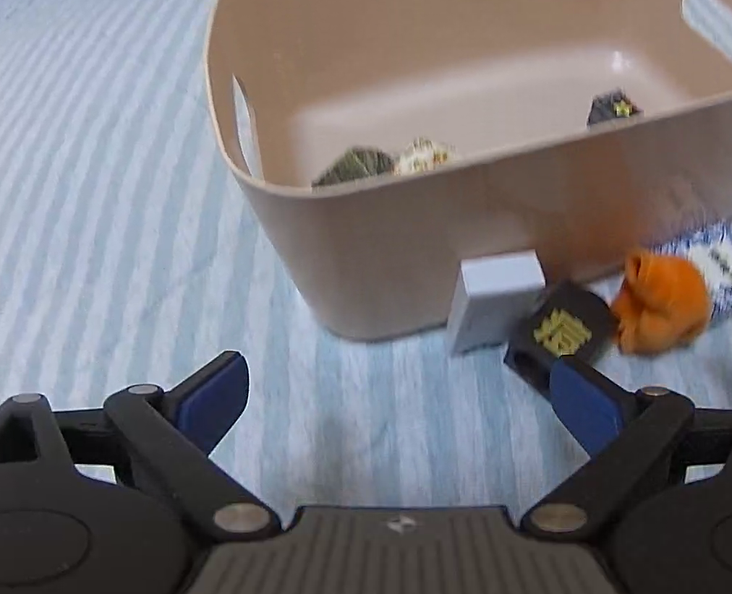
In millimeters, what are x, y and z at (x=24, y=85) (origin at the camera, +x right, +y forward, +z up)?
(-332, 413, 189)

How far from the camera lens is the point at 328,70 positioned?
329 mm

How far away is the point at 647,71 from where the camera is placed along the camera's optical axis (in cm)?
33.4

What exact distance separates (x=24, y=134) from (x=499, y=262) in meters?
0.396

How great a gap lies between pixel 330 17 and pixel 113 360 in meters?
0.237

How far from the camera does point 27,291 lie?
0.293m

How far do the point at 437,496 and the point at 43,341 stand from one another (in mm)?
231

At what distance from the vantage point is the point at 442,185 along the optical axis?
0.533ft

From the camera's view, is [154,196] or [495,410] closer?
[495,410]

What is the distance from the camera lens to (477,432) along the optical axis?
9.09 inches

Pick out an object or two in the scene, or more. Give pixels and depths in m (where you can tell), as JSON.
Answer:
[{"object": "blue-white patterned box", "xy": [723, 269], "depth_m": 0.231}, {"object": "tan plastic bin", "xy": [546, 221], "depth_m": 0.193}, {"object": "orange cloth", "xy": [660, 300], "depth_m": 0.198}, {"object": "small dark box", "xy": [612, 108]}, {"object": "floral scrunchie", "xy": [424, 155]}, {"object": "grey box", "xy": [495, 300], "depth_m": 0.202}]

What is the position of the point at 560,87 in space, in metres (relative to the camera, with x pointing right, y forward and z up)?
(0.136, 0.341, 0.145)

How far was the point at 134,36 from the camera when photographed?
430 mm

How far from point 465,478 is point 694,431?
0.487 ft

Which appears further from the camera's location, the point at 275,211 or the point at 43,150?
the point at 43,150

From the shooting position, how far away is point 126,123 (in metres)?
0.360

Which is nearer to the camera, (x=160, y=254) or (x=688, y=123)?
(x=688, y=123)

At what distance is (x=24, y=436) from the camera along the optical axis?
0.278 feet
